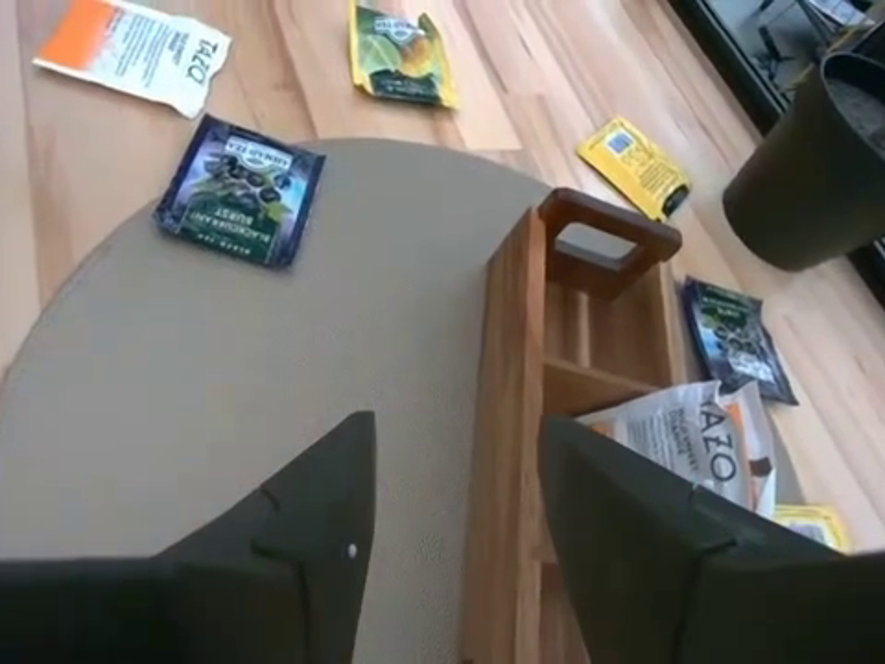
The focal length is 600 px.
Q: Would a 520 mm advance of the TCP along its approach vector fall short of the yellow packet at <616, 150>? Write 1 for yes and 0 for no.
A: 0
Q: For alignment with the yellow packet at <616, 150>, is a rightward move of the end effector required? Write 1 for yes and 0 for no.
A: 1
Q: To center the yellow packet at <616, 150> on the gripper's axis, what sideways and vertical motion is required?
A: right: 129 mm, up: 31 mm
